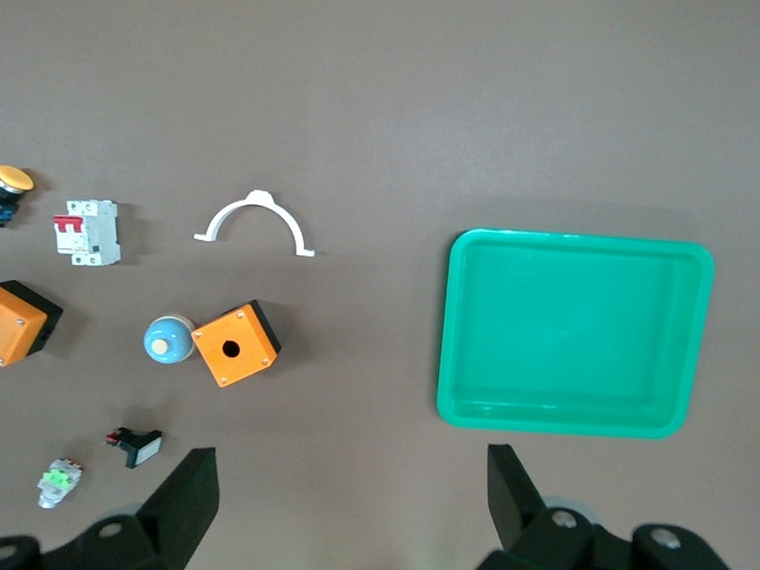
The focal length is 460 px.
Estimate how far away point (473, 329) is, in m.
0.612
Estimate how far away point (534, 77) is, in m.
0.552
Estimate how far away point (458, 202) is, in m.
0.581
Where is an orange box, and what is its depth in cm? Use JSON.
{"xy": [239, 344], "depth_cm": 55.2}
